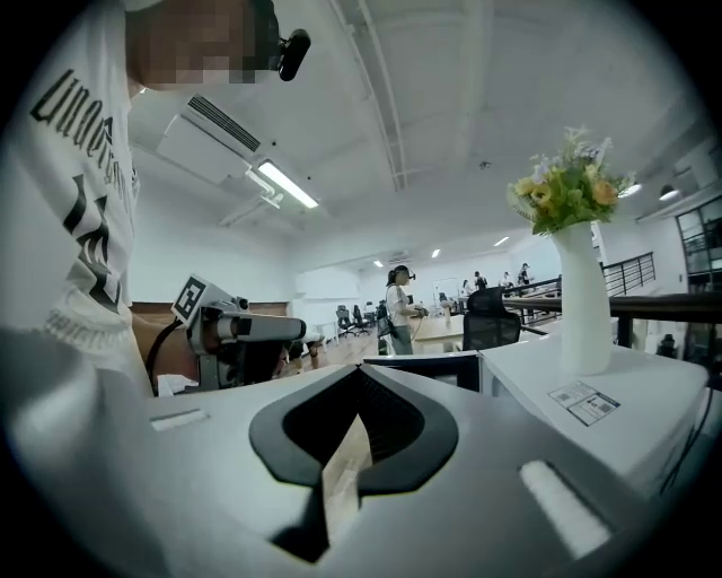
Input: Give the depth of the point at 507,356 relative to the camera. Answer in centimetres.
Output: 30.7 centimetres
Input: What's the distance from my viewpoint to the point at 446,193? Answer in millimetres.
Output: 2986 millimetres
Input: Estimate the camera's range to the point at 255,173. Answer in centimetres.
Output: 181.0 centimetres
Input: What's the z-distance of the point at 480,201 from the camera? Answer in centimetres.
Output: 275.9 centimetres
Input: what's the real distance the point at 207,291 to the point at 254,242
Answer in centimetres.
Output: 370.2 centimetres
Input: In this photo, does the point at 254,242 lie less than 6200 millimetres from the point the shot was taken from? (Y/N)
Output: Y
